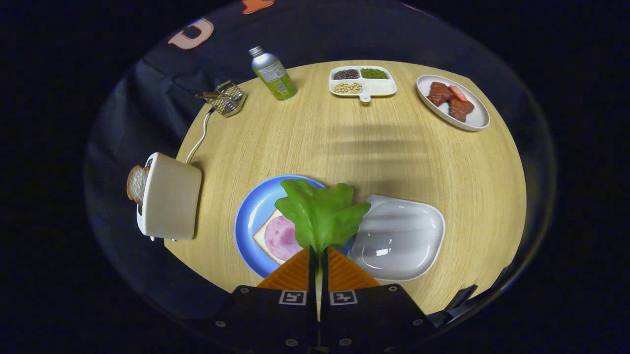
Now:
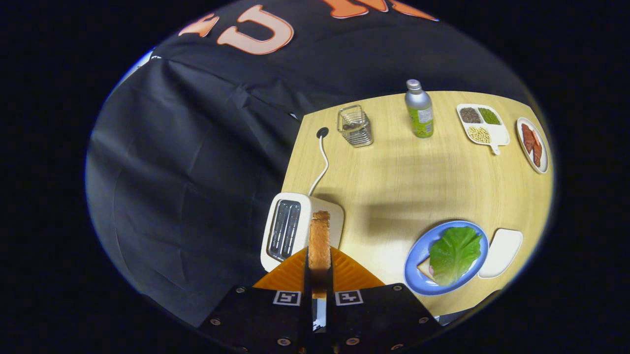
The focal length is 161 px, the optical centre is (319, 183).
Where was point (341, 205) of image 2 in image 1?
[203, 169]
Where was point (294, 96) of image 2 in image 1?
[212, 82]
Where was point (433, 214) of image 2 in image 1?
[272, 169]
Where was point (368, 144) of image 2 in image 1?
[235, 113]
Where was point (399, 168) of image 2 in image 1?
[251, 129]
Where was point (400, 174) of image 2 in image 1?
[250, 135]
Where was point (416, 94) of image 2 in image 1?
[256, 57]
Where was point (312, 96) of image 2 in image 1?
[222, 79]
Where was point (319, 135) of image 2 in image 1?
[209, 112]
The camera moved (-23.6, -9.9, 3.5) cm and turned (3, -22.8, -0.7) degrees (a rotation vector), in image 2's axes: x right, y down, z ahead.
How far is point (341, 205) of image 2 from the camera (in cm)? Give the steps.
Match in image 1: (203, 169)
Lens distortion: too large to triangulate
Estimated depth: about 47.2 cm
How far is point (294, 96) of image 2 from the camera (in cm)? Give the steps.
Match in image 1: (212, 82)
Lens distortion: too large to triangulate
Estimated depth: about 84.4 cm
